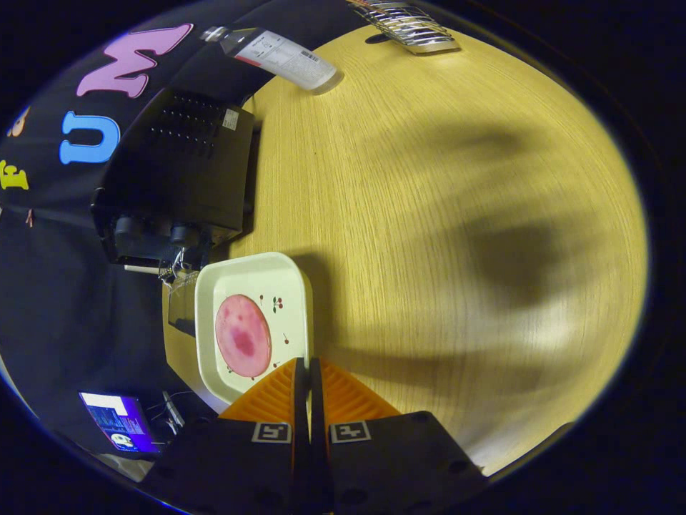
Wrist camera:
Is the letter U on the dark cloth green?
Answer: No, the U is blue.
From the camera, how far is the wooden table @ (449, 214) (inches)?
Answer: approximately 5.2 inches
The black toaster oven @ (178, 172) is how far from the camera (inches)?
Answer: approximately 7.6 inches
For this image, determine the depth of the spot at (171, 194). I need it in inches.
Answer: approximately 7.3 inches
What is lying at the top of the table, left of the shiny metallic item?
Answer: It is a bottle with a white label.
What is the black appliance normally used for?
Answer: Heating or toasting food
